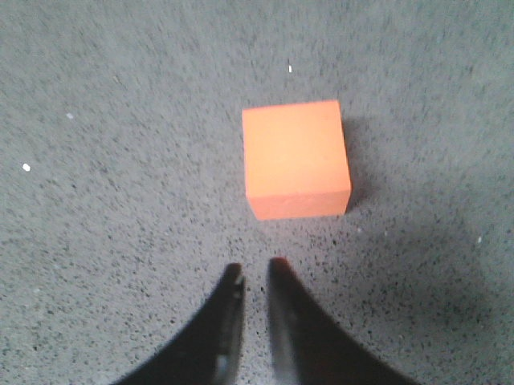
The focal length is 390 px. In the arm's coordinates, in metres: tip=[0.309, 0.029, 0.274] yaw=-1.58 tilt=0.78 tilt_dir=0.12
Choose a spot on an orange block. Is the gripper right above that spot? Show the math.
Orange block: pixel (297, 172)
Spot straight below the gripper: (294, 326)
Error right in the image ~ 0.010 m
Error up in the image ~ 0.080 m
Image right, in the arm's axes = (cos(yaw), sin(yaw)) = (cos(-1.58), sin(-1.58)) = (-0.009, -1.000)
Image up, in the arm's axes = (-sin(yaw), cos(yaw)) = (1.000, -0.009)
Move = error right * image right + error up * image up = 0.010 * (-0.009, -1.000) + 0.080 * (1.000, -0.009) = (0.080, -0.011) m
New position = tip + move = (0.309, 0.029) + (0.080, -0.011) = (0.389, 0.018) m
Length of the move = sqrt(0.080**2 + (-0.011)**2) = 0.081 m
Lined up (within 0.02 m)? 0.081 >= 0.02, so no
